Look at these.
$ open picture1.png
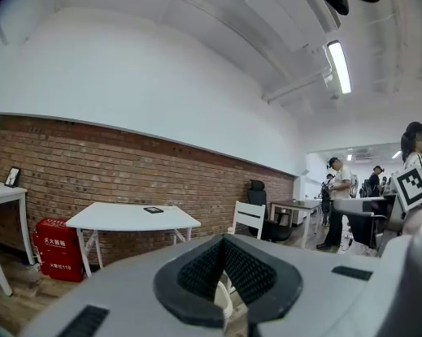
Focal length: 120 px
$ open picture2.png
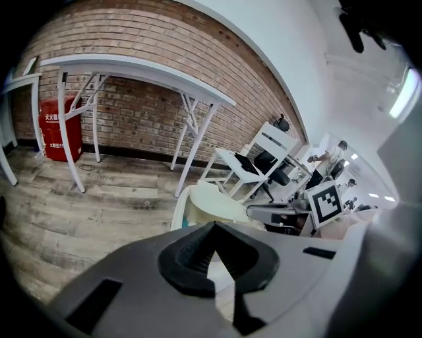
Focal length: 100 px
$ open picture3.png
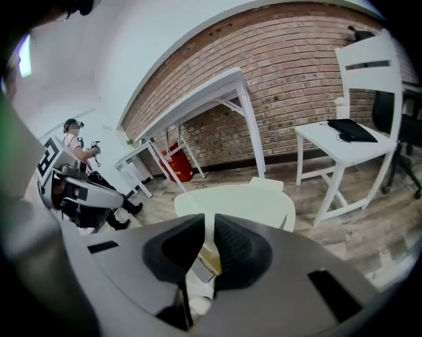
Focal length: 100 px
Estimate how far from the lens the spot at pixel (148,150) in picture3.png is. 1.67 m.
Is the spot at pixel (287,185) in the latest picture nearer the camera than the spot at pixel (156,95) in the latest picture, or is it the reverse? Pretty sure it's the spot at pixel (287,185) in the latest picture.
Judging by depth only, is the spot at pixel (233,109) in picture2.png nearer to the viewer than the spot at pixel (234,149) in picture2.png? yes
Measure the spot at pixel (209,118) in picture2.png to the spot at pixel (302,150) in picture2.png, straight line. Looks like 3.11 m.
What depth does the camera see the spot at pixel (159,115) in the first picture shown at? 1.11 m.
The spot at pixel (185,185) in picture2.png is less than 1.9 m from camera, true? yes
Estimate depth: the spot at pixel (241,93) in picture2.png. 0.85 m.
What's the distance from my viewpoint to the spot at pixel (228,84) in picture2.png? Maybe 0.75 m.
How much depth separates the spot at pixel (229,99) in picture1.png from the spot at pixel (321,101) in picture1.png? by 0.47 m
